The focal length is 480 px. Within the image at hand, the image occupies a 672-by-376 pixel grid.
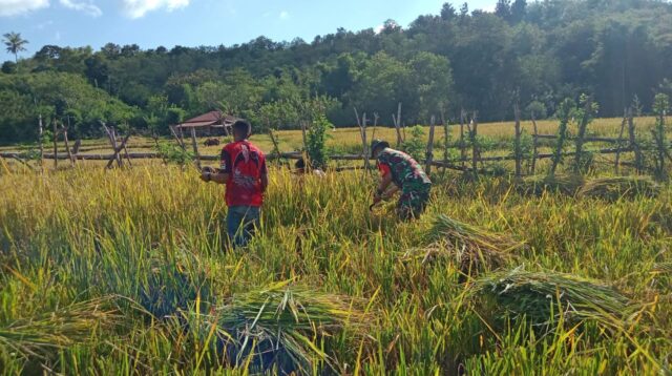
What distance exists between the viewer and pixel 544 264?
3035 mm

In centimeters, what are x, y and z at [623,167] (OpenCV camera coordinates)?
(519, -37, 874)

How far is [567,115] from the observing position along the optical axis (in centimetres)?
761

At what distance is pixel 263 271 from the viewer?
289 centimetres

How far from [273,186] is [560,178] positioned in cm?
383

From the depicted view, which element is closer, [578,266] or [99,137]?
[578,266]

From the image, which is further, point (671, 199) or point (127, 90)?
point (127, 90)

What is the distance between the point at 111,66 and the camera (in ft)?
218

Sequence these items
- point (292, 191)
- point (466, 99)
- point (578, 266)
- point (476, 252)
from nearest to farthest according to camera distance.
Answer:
point (578, 266)
point (476, 252)
point (292, 191)
point (466, 99)

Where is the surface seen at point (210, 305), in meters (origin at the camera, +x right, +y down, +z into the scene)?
(-0.63, 0.59, 2.43)

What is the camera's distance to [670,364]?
1.87 metres

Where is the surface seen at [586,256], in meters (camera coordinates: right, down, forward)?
(1.68, 0.46, 3.25)

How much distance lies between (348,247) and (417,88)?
163 feet

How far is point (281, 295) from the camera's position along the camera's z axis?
233 centimetres

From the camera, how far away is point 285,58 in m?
79.6

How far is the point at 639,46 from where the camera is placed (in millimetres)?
45094

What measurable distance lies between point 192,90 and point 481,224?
55.5m

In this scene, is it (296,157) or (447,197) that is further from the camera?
(296,157)

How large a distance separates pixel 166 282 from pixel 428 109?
47963 mm

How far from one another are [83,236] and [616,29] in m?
54.7

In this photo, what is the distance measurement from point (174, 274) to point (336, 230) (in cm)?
171

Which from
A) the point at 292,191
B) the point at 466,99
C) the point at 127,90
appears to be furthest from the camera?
the point at 127,90

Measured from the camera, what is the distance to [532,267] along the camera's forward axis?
2.96m
